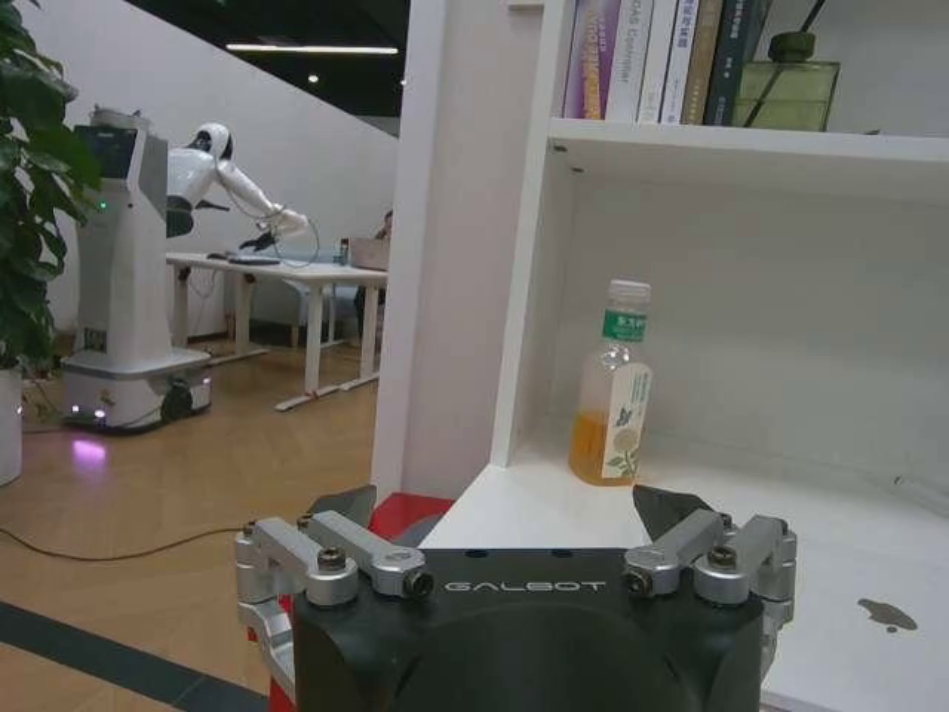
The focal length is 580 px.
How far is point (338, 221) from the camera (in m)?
5.956
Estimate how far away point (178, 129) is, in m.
4.009
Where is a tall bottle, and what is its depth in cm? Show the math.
Position in the image: (617, 378)
Endpoints: (599, 483), (631, 283)
Apparent size = √((631 - 599)² + (483 - 283)²) = 203 px
Actual size ≈ 20.0 cm
Depth = focal length · actual size / apparent size = 580 · 20.0 / 203 = 57.1 cm
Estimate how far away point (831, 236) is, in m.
0.694
